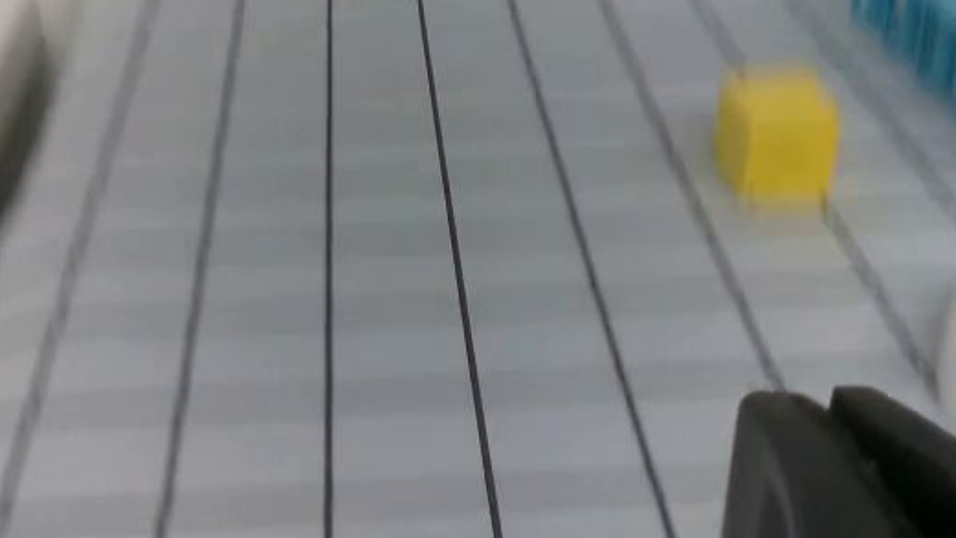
Question: Does the yellow block surpass 3 cm in width? True or false?
Answer: true

Question: Give the depth of the yellow block relative to the camera.
Answer: It's roughly 46.0 cm from the lens.

